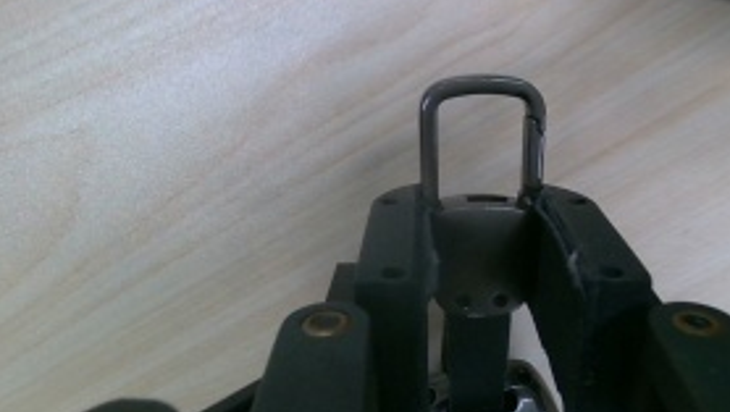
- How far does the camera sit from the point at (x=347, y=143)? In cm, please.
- 13.7 centimetres
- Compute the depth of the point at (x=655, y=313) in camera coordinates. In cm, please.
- 7.0 centimetres
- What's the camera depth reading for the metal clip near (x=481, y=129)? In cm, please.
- 13.7 centimetres
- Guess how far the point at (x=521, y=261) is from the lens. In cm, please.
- 9.6 centimetres
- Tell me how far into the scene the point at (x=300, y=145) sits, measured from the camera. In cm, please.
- 13.7 centimetres
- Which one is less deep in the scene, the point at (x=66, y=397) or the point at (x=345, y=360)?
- The point at (x=345, y=360)
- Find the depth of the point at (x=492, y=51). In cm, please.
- 13.3 centimetres
